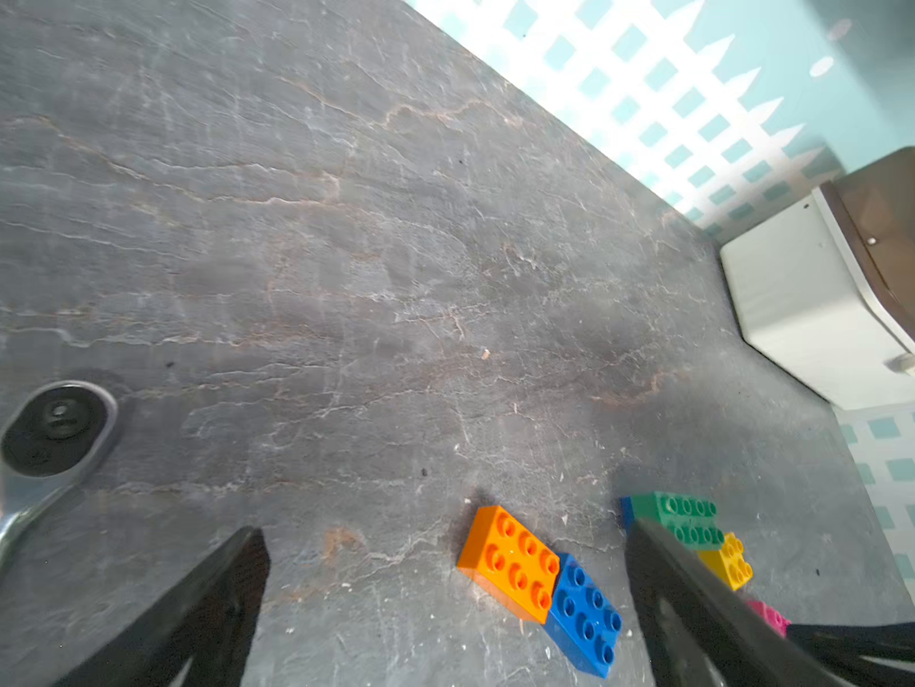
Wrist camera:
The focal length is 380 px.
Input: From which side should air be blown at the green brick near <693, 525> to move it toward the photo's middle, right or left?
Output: right
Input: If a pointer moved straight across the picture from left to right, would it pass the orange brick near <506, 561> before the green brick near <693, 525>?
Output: yes
